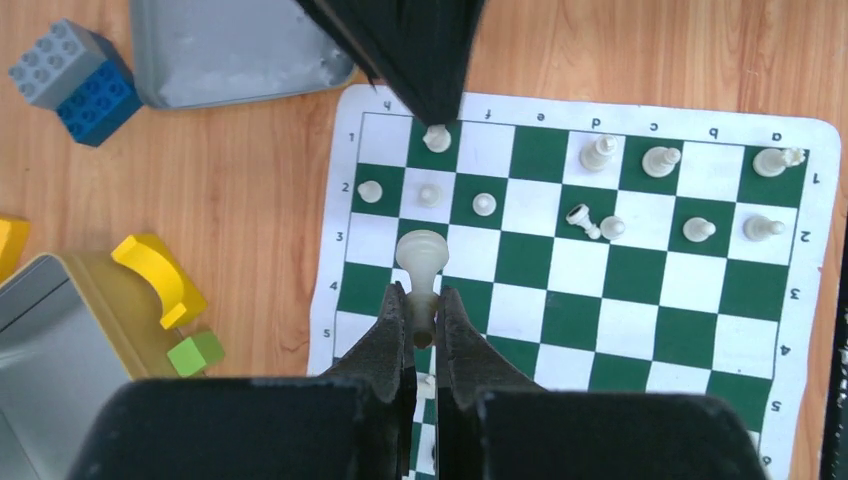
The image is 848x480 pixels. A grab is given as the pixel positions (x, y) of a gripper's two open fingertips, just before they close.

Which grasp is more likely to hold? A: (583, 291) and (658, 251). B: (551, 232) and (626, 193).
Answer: B

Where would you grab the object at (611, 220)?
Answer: [[530, 210], [659, 235]]

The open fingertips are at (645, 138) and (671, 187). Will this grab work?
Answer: Yes

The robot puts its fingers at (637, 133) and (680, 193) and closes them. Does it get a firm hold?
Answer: Yes

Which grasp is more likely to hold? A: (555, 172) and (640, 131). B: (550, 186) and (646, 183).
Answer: A

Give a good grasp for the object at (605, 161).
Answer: [[578, 135], [618, 177]]

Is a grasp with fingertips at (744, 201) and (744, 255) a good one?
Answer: No

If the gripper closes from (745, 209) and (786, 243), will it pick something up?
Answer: Yes

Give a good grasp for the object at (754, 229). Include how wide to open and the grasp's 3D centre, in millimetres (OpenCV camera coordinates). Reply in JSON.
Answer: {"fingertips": [[759, 200], [761, 255]], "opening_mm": 35, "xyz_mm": [209, -11, 272]}

